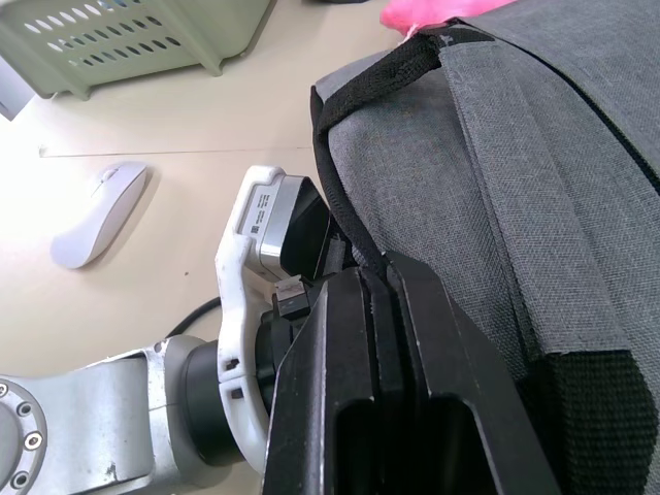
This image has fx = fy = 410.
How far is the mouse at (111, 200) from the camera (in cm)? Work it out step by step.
Physical size ≈ 10.7 cm
Opposite edges: (64, 266), (139, 163)
Apparent size = √((139 - 64)² + (266 - 163)²) = 127 px
Depth = focal length × physical size / apparent size = 410 × 10.7 / 127 = 34.5 cm
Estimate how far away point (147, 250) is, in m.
0.31
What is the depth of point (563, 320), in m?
0.08
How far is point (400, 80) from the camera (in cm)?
13.4
